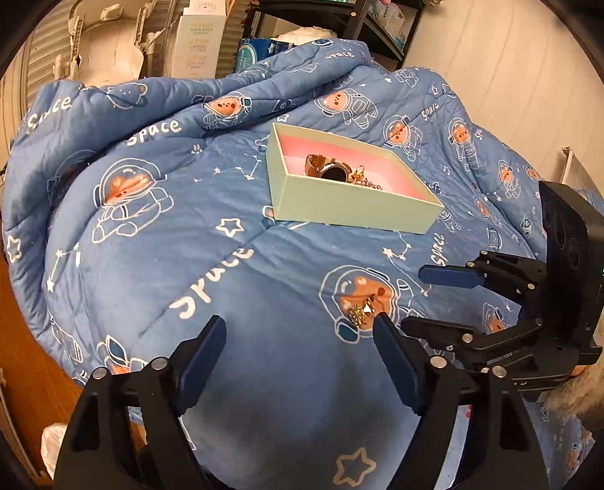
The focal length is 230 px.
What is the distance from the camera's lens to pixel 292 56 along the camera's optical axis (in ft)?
1.28

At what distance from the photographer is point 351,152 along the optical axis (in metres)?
0.33

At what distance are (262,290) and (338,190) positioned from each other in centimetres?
11.0

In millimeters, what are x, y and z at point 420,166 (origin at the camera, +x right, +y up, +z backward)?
(255, 171, -435)

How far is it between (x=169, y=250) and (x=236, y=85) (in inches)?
12.87

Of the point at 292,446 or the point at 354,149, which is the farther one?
the point at 354,149

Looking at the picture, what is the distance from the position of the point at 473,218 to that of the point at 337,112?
1.124ft

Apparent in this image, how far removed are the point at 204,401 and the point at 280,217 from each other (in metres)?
0.16

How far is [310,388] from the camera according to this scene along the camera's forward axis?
0.11m

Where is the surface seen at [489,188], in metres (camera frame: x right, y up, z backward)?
(0.496, 0.156, -0.452)

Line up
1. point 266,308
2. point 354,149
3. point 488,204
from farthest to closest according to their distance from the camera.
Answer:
point 488,204, point 354,149, point 266,308

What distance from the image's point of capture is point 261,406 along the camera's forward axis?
98mm

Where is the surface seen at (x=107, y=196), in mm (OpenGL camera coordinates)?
(-178, 47, -154)

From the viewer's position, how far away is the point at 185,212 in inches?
6.95

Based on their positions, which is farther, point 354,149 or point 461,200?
point 461,200

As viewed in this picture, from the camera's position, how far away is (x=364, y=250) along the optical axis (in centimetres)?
21.4

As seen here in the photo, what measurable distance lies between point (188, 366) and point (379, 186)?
325mm

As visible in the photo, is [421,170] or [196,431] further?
[421,170]

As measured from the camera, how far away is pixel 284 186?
0.19 m

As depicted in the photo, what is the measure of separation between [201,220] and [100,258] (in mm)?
90

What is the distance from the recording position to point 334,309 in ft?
0.51

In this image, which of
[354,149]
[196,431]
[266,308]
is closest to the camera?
[196,431]

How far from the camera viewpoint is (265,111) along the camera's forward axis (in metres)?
0.33
